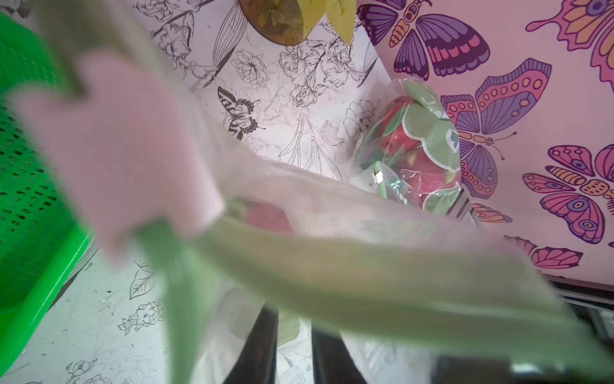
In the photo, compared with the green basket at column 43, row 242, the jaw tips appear lower.
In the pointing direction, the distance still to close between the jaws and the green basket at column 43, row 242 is 11.9 cm.
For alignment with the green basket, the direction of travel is left.
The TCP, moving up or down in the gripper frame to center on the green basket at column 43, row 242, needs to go 6.5 cm down.
